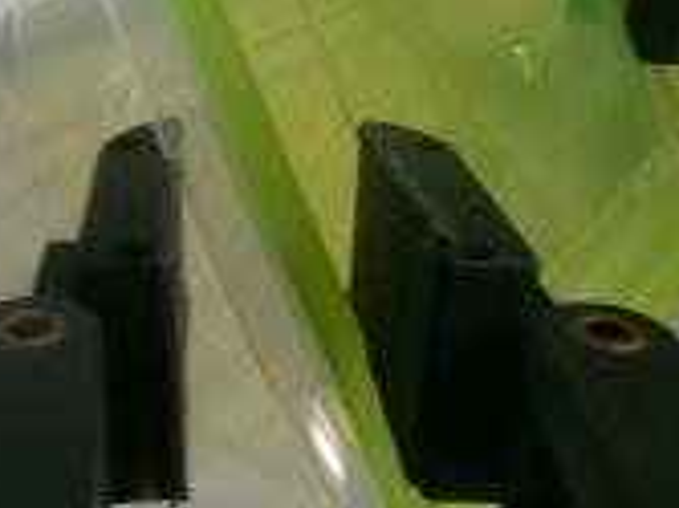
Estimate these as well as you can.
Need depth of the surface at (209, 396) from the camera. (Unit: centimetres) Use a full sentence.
The camera is separated from the surface at (209, 396) by 14.4 cm.

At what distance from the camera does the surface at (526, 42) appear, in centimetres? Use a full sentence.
From where the picture was taken, the surface at (526, 42) is about 18.9 cm away.

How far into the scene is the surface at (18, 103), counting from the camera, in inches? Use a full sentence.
The camera sees the surface at (18, 103) at a depth of 5.1 in.

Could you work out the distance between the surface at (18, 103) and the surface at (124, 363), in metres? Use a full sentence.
Taking depth into account, the surface at (18, 103) and the surface at (124, 363) are 0.071 m apart.

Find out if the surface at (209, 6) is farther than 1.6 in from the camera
Yes.

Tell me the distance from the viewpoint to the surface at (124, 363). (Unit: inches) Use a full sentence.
Seen from the camera, the surface at (124, 363) lies at a depth of 2.9 in.

